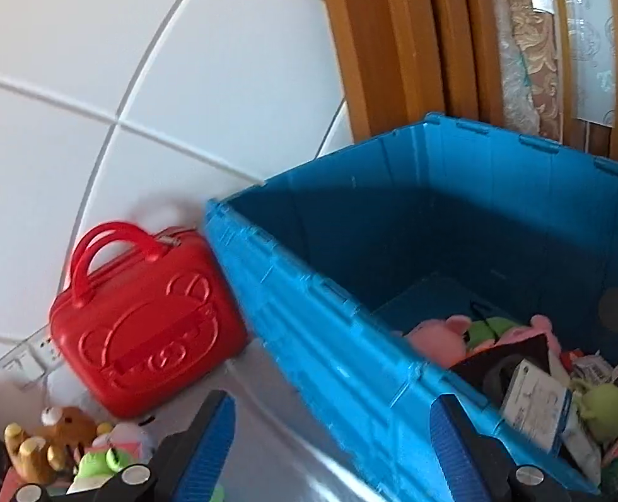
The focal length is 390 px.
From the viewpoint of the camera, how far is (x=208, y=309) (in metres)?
0.579

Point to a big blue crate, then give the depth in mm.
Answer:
(330, 327), 275 mm

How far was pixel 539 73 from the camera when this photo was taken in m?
0.977

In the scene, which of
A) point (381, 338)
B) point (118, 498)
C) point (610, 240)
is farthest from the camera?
point (610, 240)

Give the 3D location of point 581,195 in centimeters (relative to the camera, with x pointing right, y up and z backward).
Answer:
(34.2, 8.1, -40.5)

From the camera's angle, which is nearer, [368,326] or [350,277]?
[368,326]

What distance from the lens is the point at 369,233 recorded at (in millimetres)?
610

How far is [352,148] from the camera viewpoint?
56.8cm

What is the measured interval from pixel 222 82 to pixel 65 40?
28.4 centimetres

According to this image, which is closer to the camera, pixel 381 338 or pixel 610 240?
pixel 381 338

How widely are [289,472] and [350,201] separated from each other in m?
0.398

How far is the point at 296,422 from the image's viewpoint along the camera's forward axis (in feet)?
1.691

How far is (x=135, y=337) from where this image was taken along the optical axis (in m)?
0.524

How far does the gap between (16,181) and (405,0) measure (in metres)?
0.686

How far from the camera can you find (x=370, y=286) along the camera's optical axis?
0.635m

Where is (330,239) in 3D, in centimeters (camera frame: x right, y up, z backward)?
(3.1, 1.7, -58.2)

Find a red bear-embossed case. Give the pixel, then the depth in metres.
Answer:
(147,340), 0.537 metres

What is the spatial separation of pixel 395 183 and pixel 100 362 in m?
0.531

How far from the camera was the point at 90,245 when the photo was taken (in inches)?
21.29
